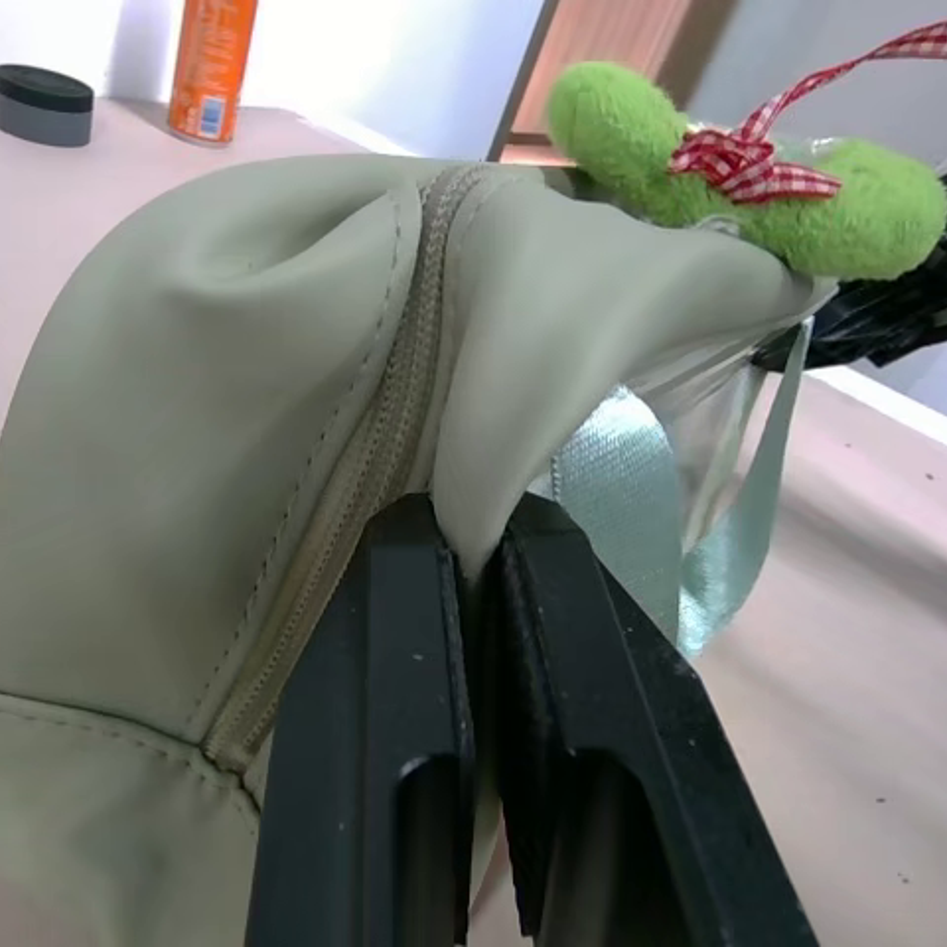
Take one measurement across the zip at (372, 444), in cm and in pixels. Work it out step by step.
Physical size: about 9.1 cm
Opposite edges: (244, 770), (482, 168)
Apparent size = sqrt((482 - 244)^2 + (770 - 168)^2) = 647 px
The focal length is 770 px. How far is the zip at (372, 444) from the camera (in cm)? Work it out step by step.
Depth = focal length * physical size / apparent size = 770 * 9.1 / 647 = 10.8 cm
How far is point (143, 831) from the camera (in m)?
0.112
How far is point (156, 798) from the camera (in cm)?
11.1
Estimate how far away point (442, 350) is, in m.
0.098
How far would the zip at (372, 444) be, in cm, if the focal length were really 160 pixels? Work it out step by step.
Depth = focal length * physical size / apparent size = 160 * 9.1 / 647 = 2.3 cm
